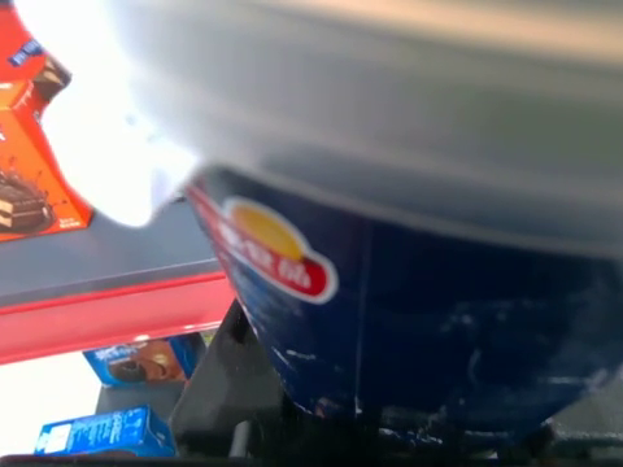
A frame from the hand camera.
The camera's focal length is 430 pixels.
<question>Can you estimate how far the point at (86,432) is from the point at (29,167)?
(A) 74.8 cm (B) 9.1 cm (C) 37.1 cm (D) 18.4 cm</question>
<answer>(C)</answer>
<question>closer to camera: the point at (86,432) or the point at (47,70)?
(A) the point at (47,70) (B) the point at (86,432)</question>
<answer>(A)</answer>
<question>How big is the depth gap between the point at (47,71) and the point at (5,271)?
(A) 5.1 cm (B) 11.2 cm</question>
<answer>(B)</answer>
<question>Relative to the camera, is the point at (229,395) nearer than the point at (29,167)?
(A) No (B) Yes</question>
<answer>(B)</answer>
